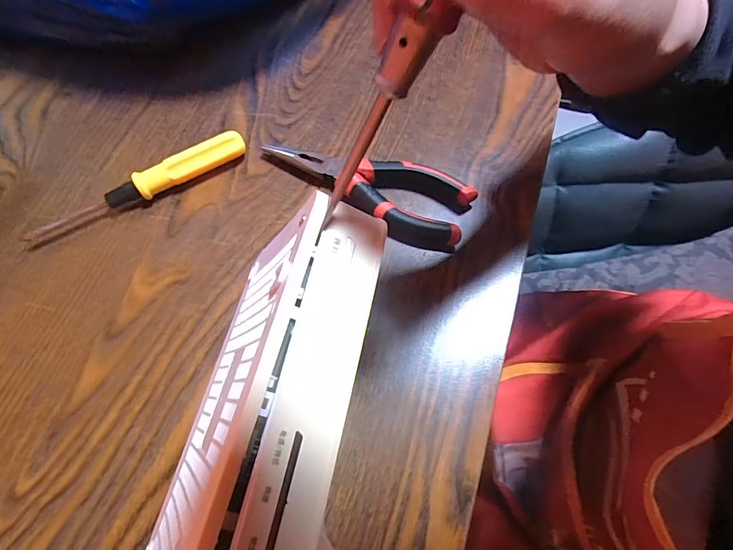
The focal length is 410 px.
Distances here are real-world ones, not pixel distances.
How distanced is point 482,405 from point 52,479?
0.823ft

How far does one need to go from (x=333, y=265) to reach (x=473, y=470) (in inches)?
6.10

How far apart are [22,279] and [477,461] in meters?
0.318

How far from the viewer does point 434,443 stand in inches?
9.47

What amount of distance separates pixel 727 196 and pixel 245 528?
2.074 ft

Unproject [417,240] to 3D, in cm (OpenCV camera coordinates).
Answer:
(3.6, -2.4, 28.3)

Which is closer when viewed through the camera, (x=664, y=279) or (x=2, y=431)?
(x=2, y=431)

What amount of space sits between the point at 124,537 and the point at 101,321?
127 millimetres

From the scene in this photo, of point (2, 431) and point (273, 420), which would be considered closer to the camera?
point (273, 420)

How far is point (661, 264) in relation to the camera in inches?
20.77

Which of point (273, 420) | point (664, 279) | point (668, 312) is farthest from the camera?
point (664, 279)

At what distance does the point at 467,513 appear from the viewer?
22.5cm

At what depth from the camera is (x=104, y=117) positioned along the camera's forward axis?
0.331m

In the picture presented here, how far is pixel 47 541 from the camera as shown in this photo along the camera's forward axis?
0.717 ft

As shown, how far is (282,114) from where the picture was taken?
0.335m

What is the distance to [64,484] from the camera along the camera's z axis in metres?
0.230

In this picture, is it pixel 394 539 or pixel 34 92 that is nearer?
pixel 394 539

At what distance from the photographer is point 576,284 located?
1.805 ft

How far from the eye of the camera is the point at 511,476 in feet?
1.282

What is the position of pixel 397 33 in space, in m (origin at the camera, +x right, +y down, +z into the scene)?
(0.009, -0.068, 0.115)

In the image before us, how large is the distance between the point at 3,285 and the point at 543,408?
1.455 feet

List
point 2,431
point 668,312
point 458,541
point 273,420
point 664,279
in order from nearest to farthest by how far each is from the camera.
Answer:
point 273,420, point 458,541, point 2,431, point 668,312, point 664,279

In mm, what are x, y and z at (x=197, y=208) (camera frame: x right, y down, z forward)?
(-125, -49, 301)
